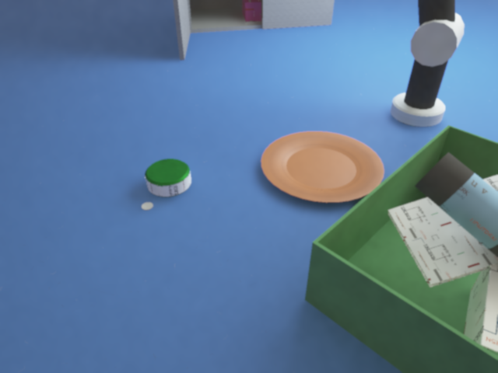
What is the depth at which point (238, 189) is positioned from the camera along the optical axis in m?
0.775

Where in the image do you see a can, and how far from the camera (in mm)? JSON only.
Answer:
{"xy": [168, 177], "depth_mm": 750}

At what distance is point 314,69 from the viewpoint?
1.220m

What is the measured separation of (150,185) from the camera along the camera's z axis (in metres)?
0.750

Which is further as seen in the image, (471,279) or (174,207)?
(174,207)

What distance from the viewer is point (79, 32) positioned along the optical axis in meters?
1.504

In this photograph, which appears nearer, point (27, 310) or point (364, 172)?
point (27, 310)

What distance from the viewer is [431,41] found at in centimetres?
84.2

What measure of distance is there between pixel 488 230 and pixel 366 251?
0.650 feet

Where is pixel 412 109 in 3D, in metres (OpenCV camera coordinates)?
(0.385, -0.182, 0.949)

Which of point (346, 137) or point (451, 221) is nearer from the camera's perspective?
point (451, 221)

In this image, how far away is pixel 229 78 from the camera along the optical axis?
1.176m

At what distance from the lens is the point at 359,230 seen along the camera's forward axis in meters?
0.608

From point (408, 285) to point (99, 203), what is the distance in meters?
0.546

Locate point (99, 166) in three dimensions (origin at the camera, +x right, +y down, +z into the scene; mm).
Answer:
(-311, -41, 838)

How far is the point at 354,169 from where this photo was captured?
819mm

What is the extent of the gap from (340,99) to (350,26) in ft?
2.043

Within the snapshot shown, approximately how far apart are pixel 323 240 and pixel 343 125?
511 millimetres
